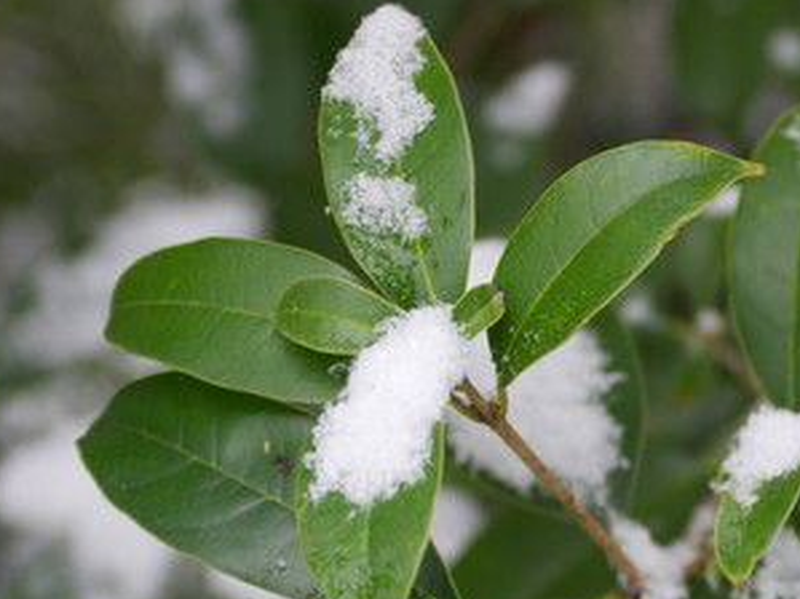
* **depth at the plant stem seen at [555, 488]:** 17.9cm.
